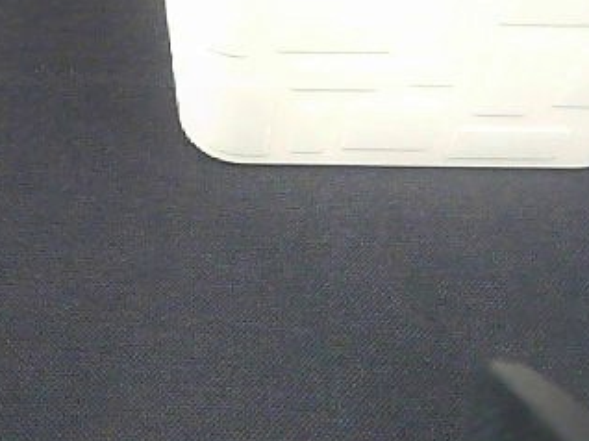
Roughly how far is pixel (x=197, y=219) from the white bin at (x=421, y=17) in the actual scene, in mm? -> around 127 mm
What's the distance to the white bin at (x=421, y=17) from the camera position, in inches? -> around 13.4 in
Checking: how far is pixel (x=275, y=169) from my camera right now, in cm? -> around 41.5 cm
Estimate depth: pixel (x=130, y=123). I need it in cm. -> around 42.4 cm
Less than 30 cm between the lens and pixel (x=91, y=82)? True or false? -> false
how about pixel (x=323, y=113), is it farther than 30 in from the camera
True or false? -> false
